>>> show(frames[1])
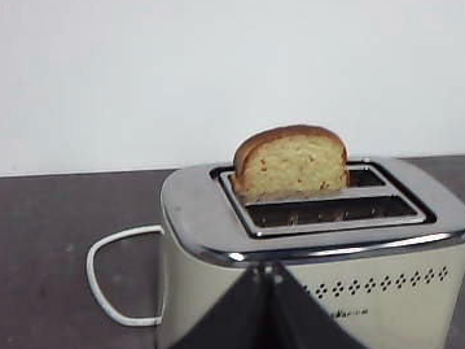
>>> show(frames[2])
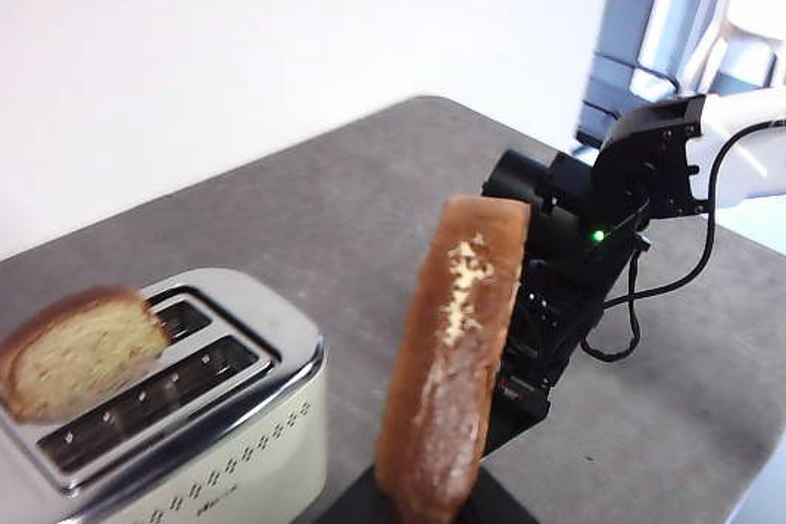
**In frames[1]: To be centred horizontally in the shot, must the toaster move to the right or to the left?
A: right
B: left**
B

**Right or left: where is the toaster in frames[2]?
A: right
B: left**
B

